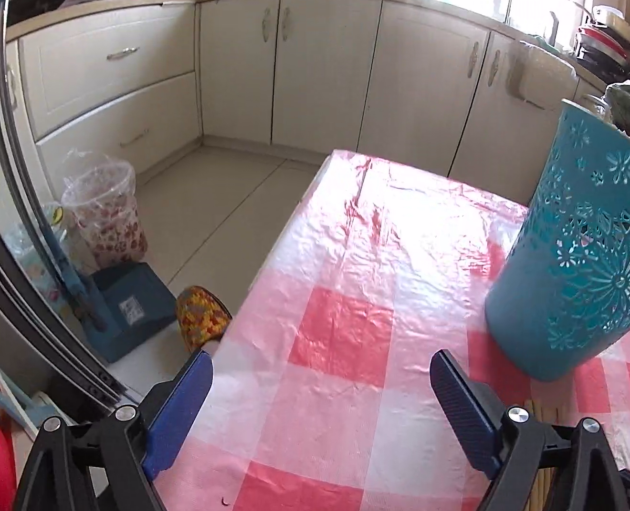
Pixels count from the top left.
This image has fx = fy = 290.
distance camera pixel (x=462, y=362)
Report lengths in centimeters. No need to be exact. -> 16 centimeters
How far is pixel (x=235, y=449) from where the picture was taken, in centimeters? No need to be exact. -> 11 centimeters
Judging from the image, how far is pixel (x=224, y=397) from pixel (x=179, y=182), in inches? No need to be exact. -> 45 inches
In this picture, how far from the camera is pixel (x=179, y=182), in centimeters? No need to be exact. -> 107 centimeters
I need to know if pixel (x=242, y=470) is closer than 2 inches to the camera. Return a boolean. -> False
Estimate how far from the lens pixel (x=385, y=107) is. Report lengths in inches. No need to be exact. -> 37 inches
